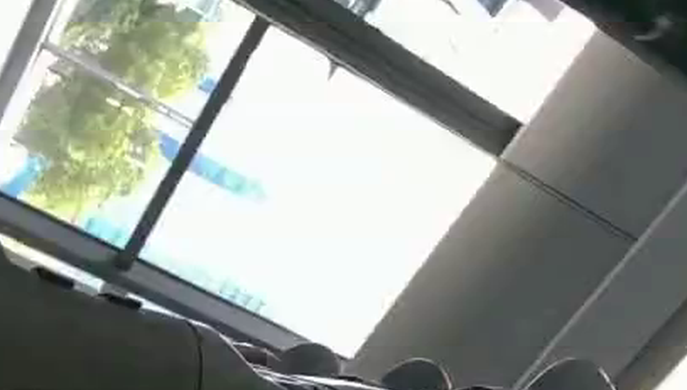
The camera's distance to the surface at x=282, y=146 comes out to 2.6 metres.
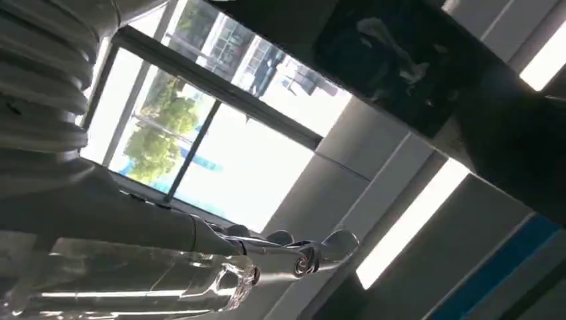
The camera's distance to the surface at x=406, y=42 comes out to 0.4 metres.
